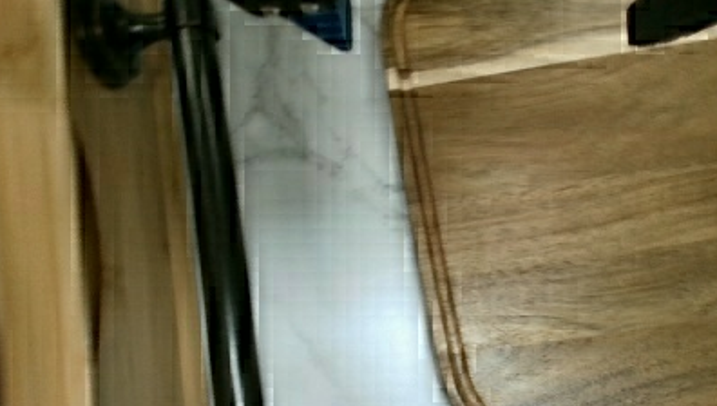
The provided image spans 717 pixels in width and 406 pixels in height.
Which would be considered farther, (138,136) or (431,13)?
(431,13)

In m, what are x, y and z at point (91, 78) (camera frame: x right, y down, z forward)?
(-0.127, -0.059, 0.269)

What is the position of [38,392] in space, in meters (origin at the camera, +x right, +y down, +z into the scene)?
(-0.116, 0.068, 0.207)

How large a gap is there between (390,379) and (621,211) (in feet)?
0.54

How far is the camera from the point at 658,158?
1.051 feet

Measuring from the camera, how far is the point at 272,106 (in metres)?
0.36

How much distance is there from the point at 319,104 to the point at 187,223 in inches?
4.33

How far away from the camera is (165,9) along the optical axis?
283 millimetres

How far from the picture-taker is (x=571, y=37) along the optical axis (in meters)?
0.34

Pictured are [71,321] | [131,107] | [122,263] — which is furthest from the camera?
[131,107]

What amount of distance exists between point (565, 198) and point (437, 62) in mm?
113

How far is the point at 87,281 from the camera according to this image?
222 millimetres

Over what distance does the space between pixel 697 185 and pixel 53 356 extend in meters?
0.33

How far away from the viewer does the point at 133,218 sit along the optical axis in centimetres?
28.4

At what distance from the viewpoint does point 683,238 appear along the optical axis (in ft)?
1.02

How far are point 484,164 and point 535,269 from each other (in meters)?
0.07

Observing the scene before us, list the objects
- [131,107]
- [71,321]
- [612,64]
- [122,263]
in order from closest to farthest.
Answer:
[71,321] → [122,263] → [131,107] → [612,64]

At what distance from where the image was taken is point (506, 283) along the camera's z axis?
315mm

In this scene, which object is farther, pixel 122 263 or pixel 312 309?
pixel 312 309

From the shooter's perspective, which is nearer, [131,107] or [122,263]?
[122,263]

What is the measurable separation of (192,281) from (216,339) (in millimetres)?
94

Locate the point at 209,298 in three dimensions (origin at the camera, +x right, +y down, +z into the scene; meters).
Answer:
(-0.066, 0.042, 0.251)

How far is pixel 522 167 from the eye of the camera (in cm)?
32.7
